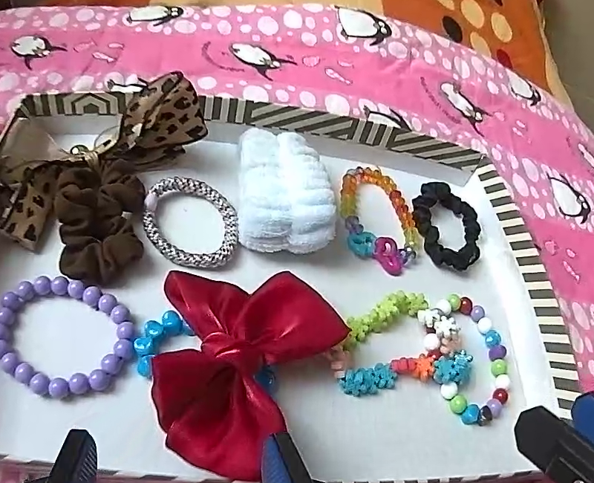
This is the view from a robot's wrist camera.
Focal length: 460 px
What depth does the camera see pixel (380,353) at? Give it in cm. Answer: 23.3
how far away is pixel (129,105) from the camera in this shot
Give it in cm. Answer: 24.0
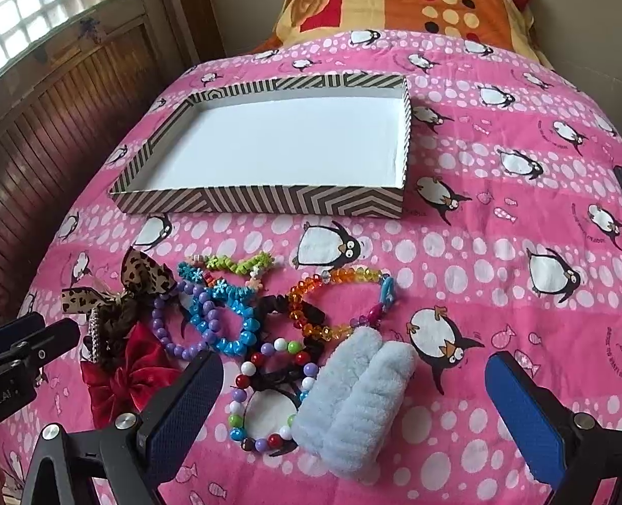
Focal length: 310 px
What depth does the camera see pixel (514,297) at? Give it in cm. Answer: 19.5
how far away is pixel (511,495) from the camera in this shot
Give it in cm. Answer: 11.6
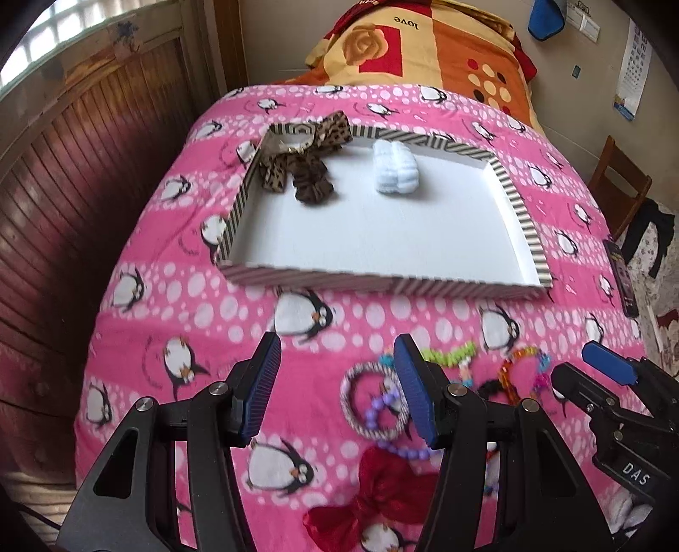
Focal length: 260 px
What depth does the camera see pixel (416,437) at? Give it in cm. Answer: 17.2
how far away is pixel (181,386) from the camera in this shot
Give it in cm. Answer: 18.1
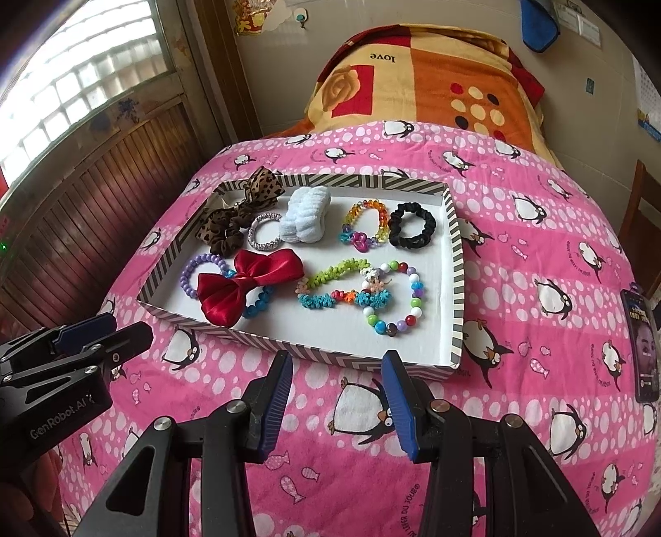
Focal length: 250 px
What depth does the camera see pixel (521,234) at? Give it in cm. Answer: 24.8
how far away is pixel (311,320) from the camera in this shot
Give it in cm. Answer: 22.7
